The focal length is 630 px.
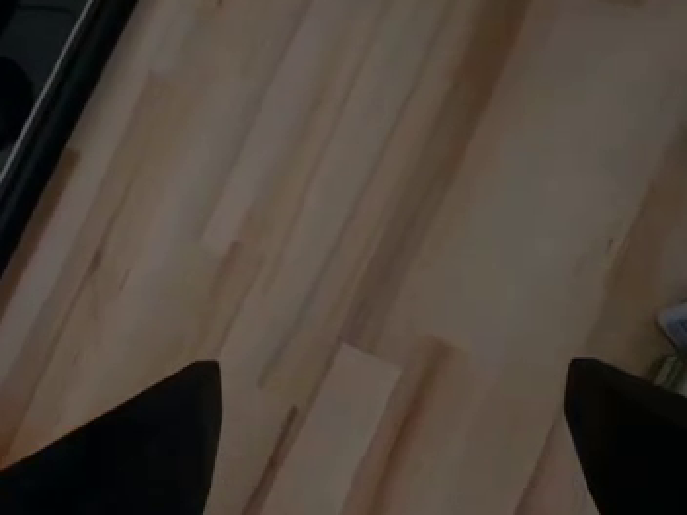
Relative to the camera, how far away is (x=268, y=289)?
0.419 metres

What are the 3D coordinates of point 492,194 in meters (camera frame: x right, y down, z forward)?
(0.094, -0.040, 0.401)

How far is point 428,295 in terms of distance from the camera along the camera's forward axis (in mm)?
396

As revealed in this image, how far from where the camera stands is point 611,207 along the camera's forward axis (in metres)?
0.384

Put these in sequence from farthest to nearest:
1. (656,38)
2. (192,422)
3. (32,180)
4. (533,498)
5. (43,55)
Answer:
(43,55)
(32,180)
(656,38)
(533,498)
(192,422)

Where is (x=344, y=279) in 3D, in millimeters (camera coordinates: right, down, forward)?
(1, 15, 410)

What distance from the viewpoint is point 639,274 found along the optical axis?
1.226ft

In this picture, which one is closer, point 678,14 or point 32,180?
point 678,14

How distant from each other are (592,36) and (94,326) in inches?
15.16

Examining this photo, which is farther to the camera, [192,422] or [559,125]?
[559,125]

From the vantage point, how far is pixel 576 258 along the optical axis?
0.383 meters

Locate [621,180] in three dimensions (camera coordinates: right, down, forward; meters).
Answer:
(0.169, -0.047, 0.387)

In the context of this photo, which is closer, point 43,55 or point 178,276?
point 178,276

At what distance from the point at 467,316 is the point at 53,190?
314 millimetres

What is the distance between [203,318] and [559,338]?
0.747 feet

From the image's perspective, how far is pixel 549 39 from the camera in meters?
0.414

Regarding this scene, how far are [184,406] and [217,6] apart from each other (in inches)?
17.34

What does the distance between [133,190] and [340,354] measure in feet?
0.632

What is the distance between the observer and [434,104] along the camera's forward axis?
0.420m

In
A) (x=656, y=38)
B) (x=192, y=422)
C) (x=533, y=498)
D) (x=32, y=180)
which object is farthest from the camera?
(x=32, y=180)

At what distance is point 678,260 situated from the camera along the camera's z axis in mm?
371

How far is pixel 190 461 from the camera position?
0.088 metres

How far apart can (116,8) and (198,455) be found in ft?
1.532
